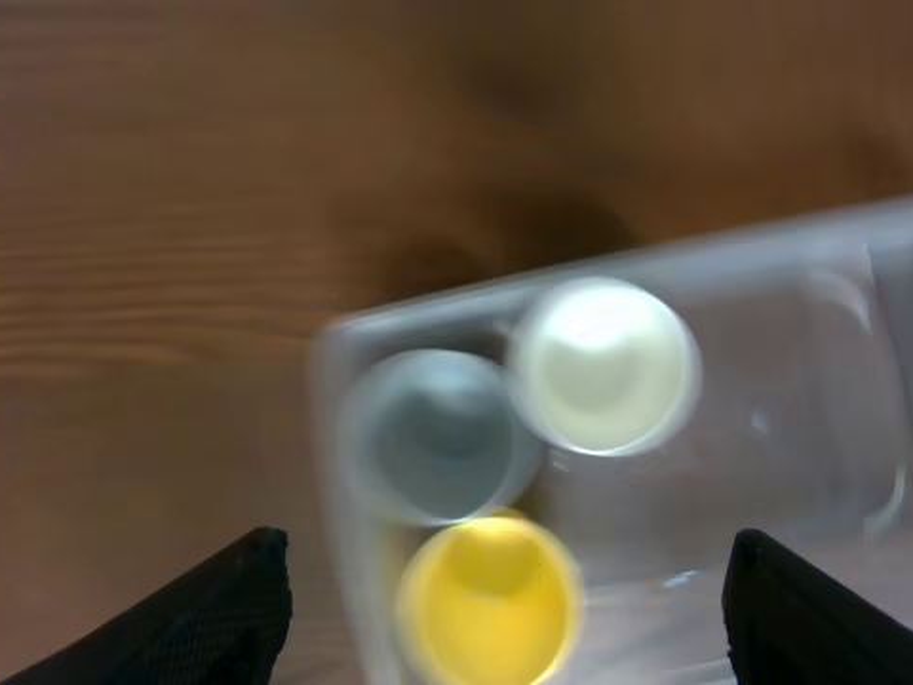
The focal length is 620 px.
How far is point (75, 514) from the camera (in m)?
0.363
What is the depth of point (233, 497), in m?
0.365
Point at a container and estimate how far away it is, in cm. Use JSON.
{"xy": [887, 436], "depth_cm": 37.0}
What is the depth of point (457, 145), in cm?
37.8
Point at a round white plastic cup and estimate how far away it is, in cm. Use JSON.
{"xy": [603, 352], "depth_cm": 28.4}
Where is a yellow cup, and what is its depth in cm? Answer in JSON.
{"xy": [489, 587], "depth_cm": 30.7}
